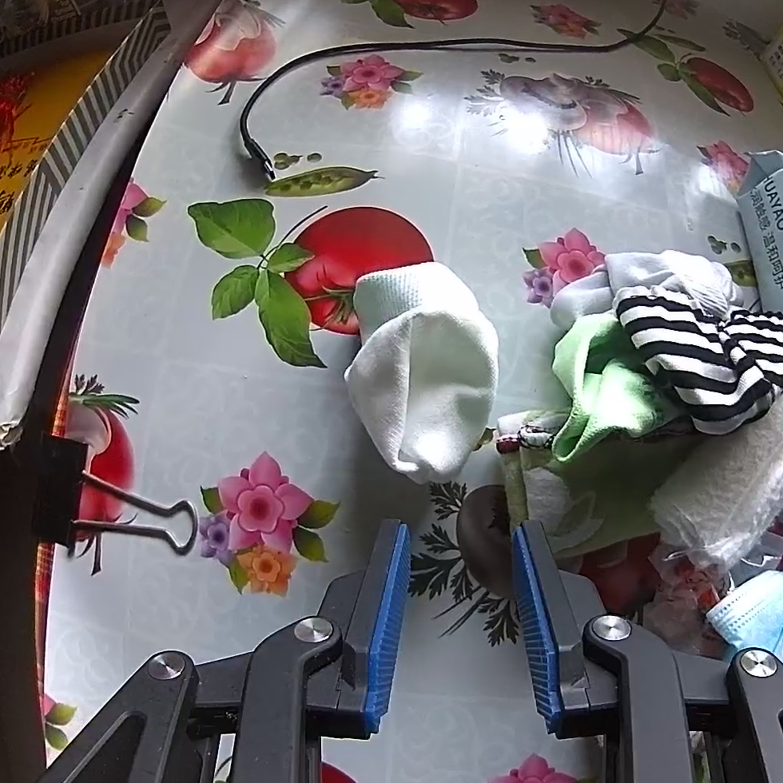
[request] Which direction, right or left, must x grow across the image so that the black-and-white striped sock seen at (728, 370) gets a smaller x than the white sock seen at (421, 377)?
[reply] Left
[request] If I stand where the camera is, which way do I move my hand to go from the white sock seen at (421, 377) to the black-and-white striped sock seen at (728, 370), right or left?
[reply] Right
